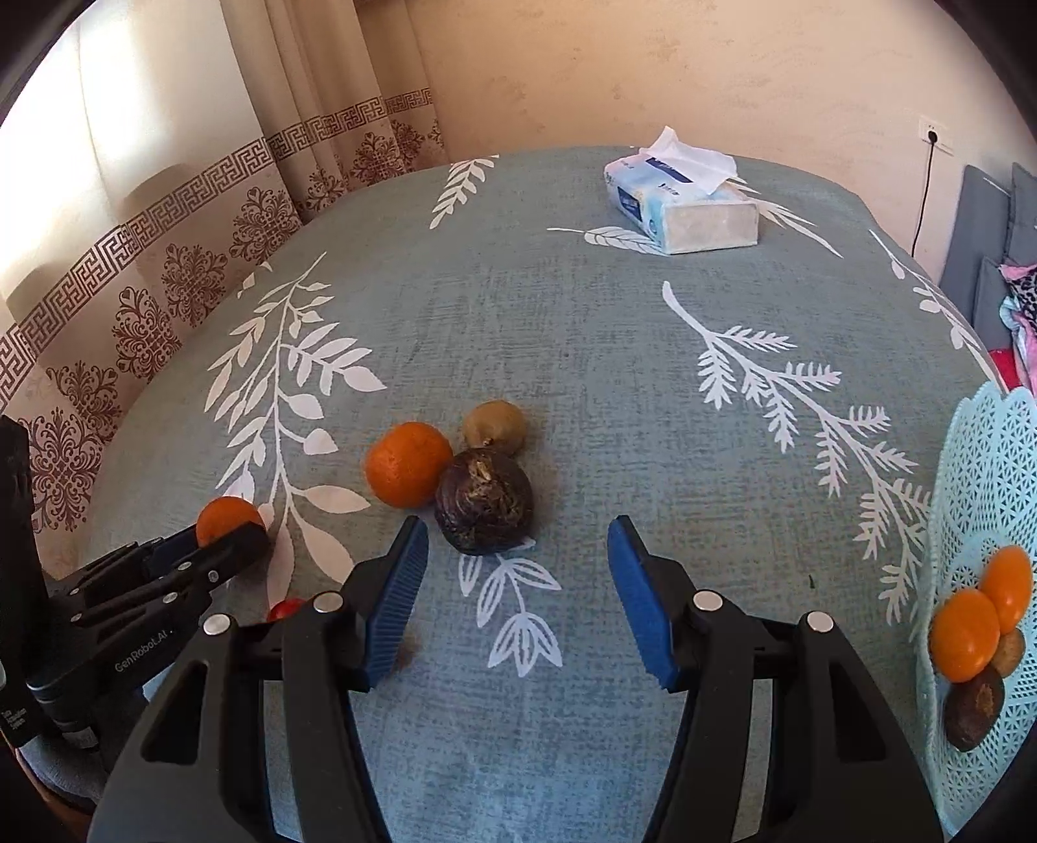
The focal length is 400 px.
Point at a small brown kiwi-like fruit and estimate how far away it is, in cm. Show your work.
Position in the image: (494, 425)
Endpoints: (464, 419), (525, 432)
Span in the image = sqrt((525 - 464)**2 + (432 - 419)**2) = 62 px
Physical span ~ 2.8 cm
Depth = focal length * physical span / span in the image = 400 * 2.8 / 62 = 18.1 cm
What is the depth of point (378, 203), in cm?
43.8
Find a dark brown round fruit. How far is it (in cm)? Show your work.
Position in the image: (484, 496)
Endpoints: (483, 448), (483, 554)
Span in the image = 554 - 448 = 106 px
Physical span ~ 4.1 cm
Depth = focal length * physical span / span in the image = 400 * 4.1 / 106 = 15.5 cm
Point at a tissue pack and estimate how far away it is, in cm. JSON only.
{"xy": [686, 218], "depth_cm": 24.2}
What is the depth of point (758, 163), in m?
0.34
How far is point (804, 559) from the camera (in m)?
0.12
